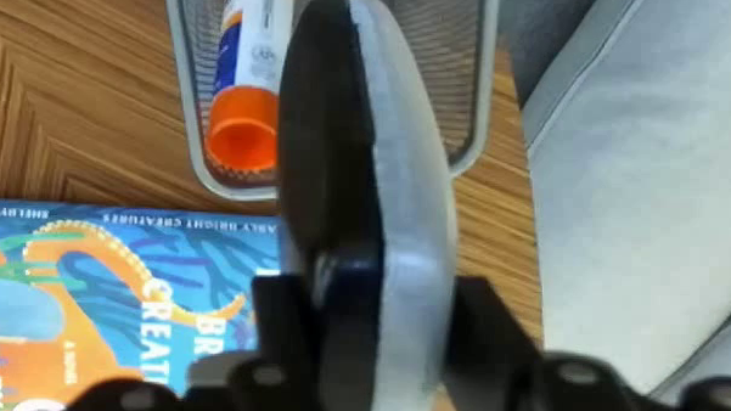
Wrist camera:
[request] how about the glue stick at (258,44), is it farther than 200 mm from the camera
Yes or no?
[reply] yes
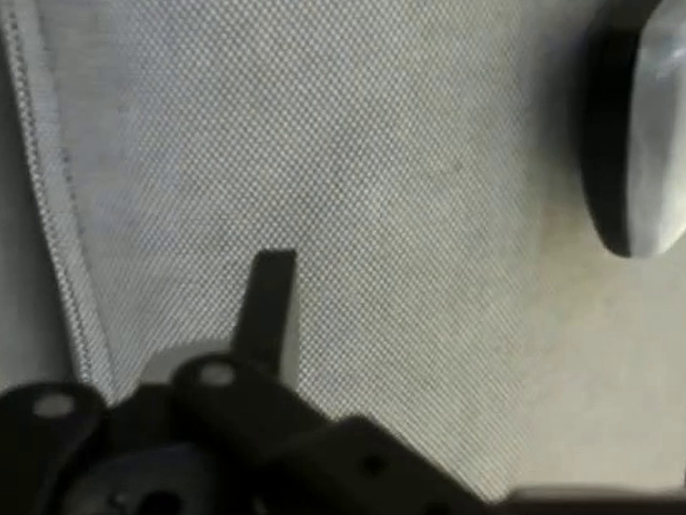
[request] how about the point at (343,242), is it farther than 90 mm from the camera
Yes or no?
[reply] yes
